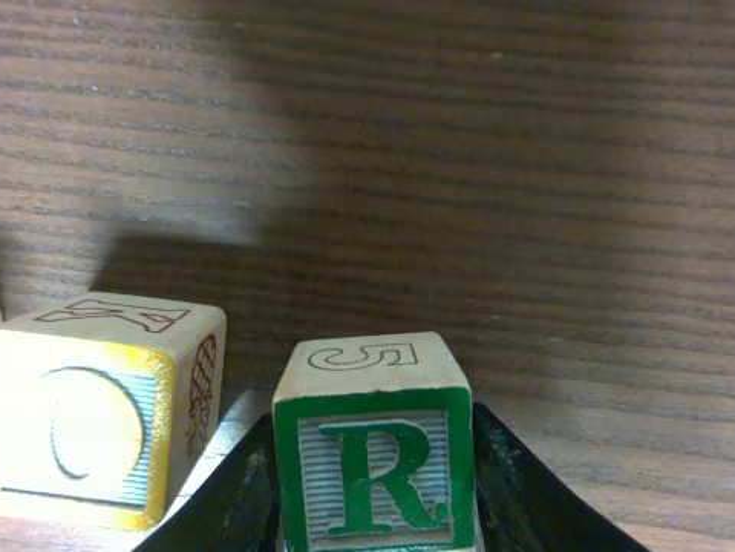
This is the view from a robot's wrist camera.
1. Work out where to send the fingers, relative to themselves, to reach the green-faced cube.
Right by 0.2 centimeters, then up by 2.0 centimeters, then back by 1.1 centimeters.
